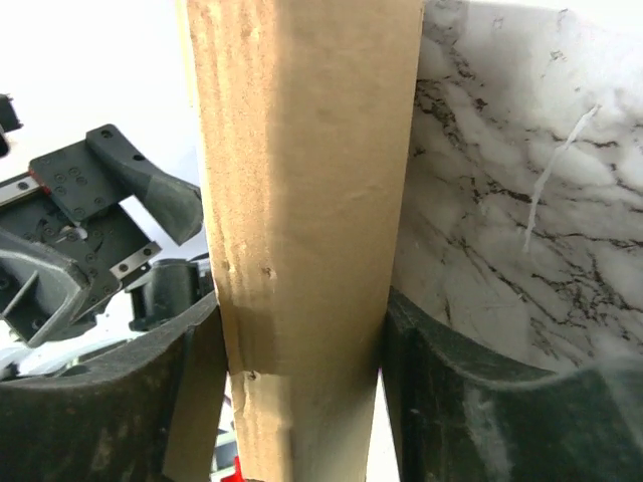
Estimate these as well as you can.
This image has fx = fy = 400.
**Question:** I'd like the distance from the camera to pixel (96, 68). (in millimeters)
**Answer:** 547

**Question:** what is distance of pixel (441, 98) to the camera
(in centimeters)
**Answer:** 13.9

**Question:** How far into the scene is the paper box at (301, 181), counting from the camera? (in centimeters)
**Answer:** 8.9

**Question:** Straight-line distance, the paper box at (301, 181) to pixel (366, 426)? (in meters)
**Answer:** 0.096

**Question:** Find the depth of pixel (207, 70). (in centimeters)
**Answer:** 8.4

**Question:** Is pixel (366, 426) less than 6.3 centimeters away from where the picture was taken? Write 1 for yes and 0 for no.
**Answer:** 0

